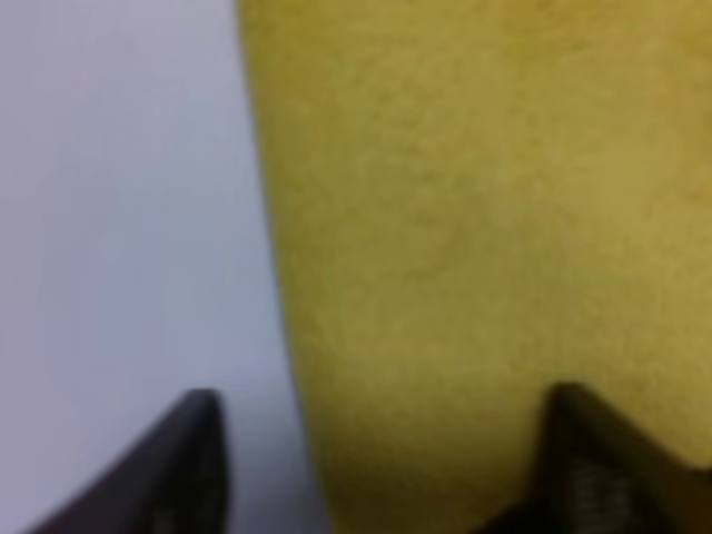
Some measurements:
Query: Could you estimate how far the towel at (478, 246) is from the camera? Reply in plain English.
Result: The distance from the camera to the towel at (478, 246) is 102 mm.
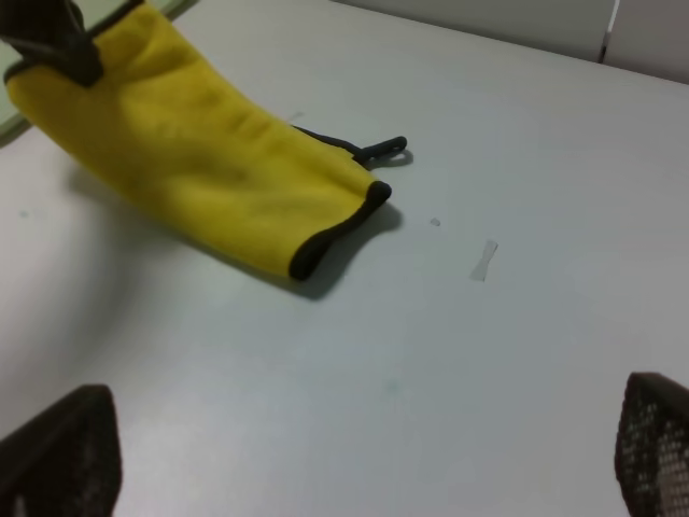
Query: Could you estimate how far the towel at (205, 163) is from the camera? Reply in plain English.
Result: The distance from the camera to the towel at (205, 163) is 495 mm.
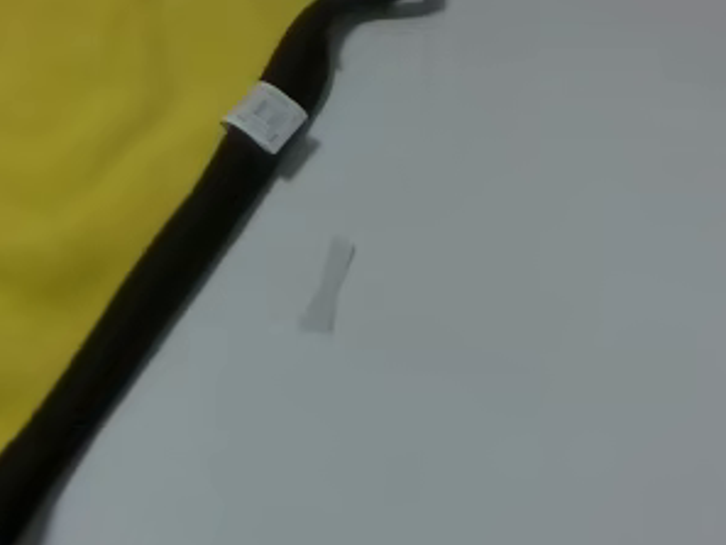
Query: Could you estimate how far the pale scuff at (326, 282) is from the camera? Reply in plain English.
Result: The distance from the camera to the pale scuff at (326, 282) is 485 mm.
